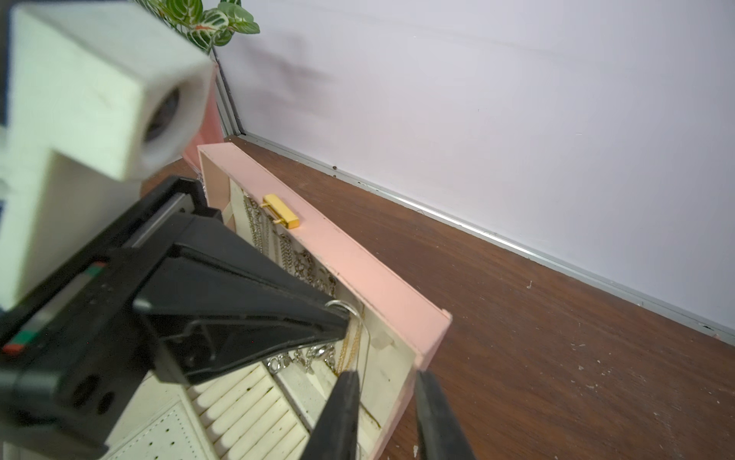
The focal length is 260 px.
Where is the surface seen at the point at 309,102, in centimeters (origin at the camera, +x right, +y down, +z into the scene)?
(-15.5, -27.5, 59.0)

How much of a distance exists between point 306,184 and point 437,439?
59.0 cm

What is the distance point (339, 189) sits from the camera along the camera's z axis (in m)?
0.603

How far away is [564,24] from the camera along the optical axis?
316mm

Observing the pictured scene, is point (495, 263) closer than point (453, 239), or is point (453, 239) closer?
point (495, 263)

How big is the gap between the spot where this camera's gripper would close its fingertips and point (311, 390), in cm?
18.8

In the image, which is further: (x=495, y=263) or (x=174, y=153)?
(x=495, y=263)

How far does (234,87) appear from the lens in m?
0.693

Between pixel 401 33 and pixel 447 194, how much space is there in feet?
0.901

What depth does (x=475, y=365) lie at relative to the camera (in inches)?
13.87

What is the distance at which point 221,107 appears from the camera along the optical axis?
2.317 feet

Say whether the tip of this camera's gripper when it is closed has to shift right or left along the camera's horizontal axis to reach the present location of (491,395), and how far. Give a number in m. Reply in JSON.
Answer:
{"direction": "right", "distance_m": 0.145}

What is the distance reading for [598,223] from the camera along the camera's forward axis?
41.5 cm

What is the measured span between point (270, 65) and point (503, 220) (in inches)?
23.60

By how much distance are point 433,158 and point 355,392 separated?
18.62 inches

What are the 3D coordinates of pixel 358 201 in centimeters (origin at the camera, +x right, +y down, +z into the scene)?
(-4.2, -6.1, 57.5)

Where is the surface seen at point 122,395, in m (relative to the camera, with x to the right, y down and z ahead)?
(-0.102, 0.061, 0.102)

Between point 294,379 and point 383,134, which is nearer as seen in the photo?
point 294,379

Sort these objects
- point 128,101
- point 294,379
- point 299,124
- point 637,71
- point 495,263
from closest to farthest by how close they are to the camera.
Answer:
1. point 128,101
2. point 294,379
3. point 637,71
4. point 495,263
5. point 299,124

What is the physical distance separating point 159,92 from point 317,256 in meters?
0.097

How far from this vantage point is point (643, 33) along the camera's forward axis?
286 mm

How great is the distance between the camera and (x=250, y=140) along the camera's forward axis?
0.734 m

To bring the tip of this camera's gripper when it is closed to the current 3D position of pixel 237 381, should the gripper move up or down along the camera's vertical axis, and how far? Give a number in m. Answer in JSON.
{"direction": "down", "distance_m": 0.088}

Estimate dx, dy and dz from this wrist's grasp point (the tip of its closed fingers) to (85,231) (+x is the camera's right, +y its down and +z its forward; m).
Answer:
(-0.113, -0.051, 0.003)

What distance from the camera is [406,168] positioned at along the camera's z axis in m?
0.549

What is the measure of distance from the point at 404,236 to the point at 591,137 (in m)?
0.317

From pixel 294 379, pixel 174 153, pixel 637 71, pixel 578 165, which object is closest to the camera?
pixel 174 153
